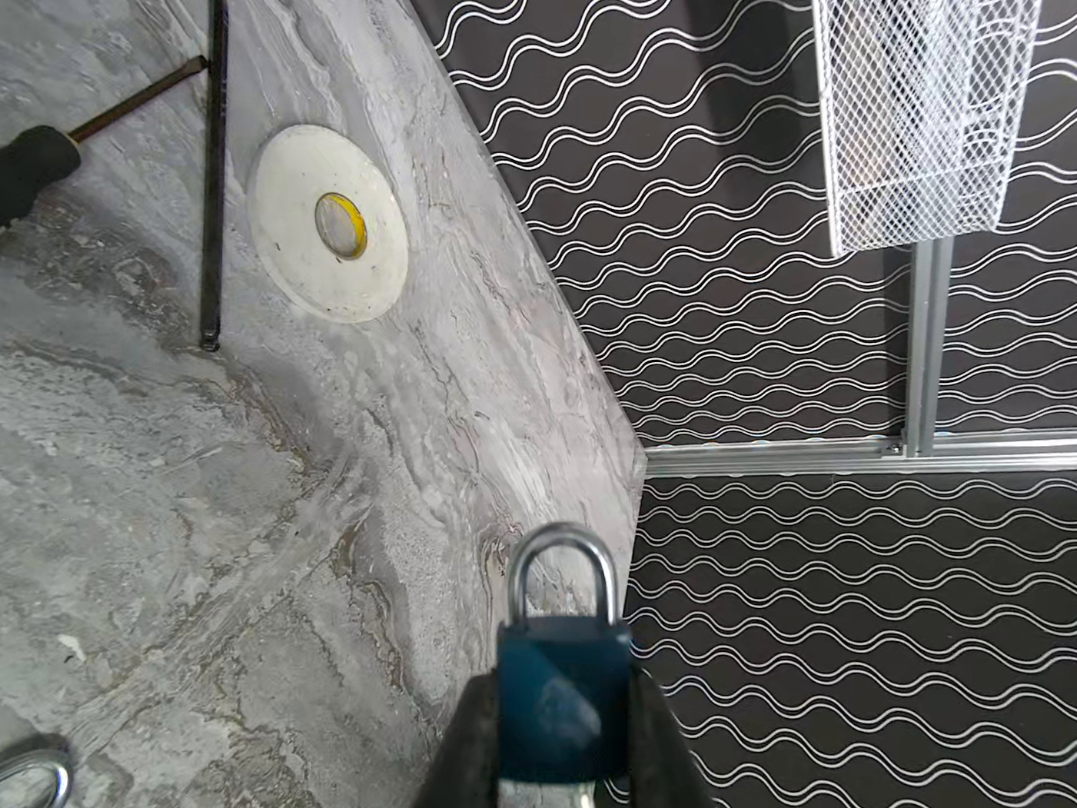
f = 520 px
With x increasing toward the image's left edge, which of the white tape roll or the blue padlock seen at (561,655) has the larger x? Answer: The white tape roll
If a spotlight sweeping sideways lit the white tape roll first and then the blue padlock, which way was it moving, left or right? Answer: Right
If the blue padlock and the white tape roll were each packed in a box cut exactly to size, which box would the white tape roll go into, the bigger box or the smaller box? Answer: The bigger box
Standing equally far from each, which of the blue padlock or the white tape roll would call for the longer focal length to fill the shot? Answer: The blue padlock
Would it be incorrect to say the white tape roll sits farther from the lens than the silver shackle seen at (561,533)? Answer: No
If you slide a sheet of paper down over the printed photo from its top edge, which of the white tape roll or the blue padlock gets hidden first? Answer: The white tape roll
